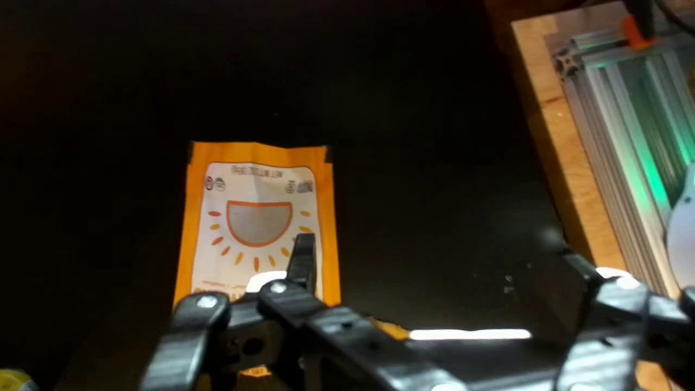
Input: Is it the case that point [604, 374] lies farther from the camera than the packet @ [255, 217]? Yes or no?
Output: no
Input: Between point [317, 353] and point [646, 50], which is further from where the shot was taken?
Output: point [646, 50]
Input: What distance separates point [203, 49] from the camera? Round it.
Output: 39 centimeters
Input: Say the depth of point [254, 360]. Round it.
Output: 11 centimeters
